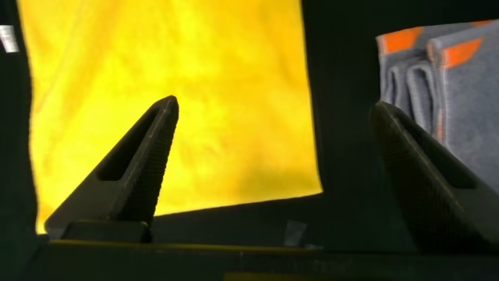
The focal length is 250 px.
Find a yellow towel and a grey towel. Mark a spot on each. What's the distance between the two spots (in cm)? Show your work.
Yellow towel: pixel (172, 86), depth: about 25.3 cm
Grey towel: pixel (448, 86), depth: about 26.6 cm
Offset in the image plane: about 29.0 cm
Depth offset = 26.6 - 25.3 = 1.3 cm
Total distance = sqrt(offset in the image plane^2 + depth offset^2) = sqrt(29.0^2 + 1.3^2) = 29.0 cm
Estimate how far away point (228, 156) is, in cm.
25.6
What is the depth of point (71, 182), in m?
0.244
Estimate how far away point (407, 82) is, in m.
0.263
